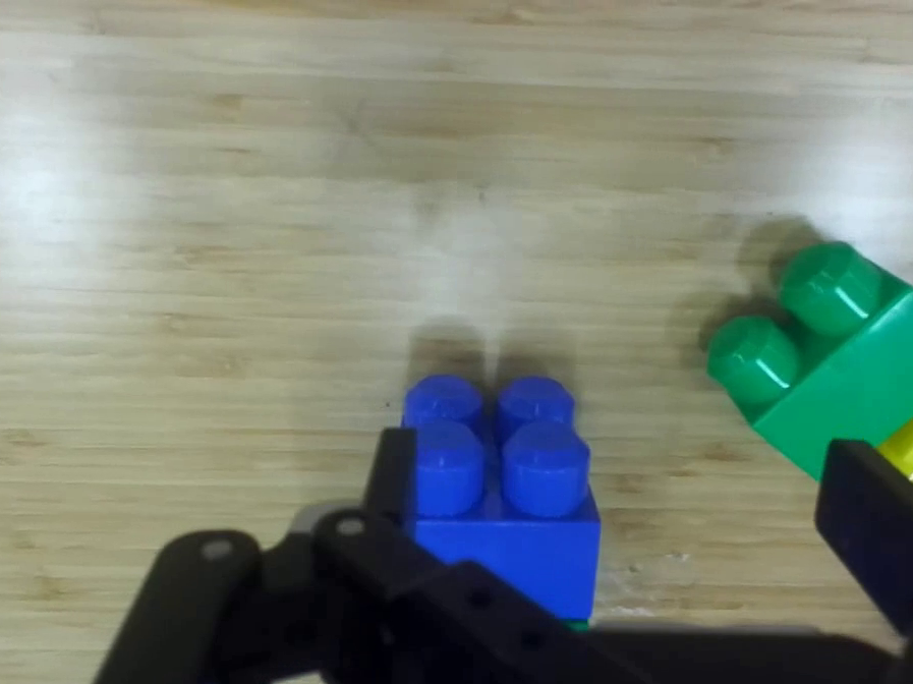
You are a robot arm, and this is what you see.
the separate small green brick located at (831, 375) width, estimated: 6.3 cm
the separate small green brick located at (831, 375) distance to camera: 23.5 cm
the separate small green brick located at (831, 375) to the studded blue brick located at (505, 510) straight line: 11.1 cm
